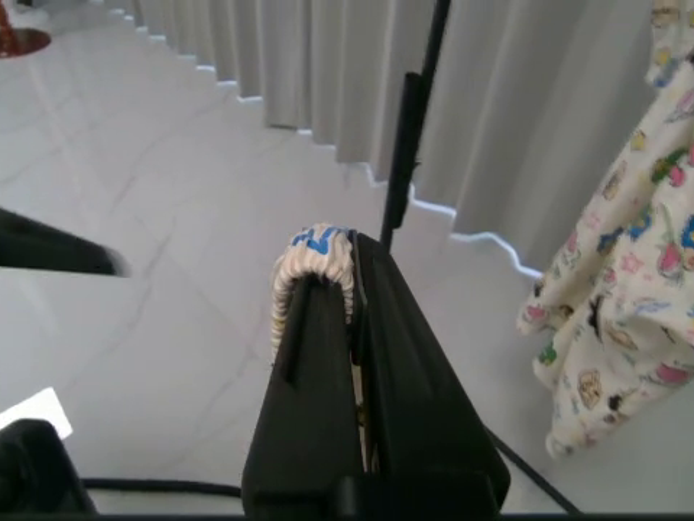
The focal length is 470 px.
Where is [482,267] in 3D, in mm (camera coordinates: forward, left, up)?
(1438, -397, -20)

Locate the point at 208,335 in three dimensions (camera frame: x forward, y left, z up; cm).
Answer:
(120.4, 36.7, -19.7)

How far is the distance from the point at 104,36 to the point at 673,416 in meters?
2.886

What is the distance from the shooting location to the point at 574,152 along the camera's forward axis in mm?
1184

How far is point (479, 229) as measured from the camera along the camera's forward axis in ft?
4.873

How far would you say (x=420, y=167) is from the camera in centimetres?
155.9

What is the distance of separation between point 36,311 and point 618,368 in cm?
132.4

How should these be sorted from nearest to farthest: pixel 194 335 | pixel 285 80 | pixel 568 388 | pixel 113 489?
pixel 568 388
pixel 113 489
pixel 194 335
pixel 285 80

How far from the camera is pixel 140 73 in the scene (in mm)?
2152

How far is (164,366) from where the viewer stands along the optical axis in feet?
3.706

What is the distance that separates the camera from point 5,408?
1.011 metres

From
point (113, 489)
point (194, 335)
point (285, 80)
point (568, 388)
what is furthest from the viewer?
point (285, 80)

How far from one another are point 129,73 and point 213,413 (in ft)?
5.950

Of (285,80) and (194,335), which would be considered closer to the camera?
(194,335)

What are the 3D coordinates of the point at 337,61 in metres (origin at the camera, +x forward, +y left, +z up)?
(1.593, 0.036, 0.676)

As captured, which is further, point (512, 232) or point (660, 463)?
point (512, 232)

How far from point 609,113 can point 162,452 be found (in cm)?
124.1

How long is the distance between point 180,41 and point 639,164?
2.329 meters

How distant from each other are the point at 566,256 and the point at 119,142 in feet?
5.486

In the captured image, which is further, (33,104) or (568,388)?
(33,104)

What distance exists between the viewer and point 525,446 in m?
1.073

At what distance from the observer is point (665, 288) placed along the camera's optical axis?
1.575 feet

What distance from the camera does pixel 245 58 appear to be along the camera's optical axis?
1.940 metres
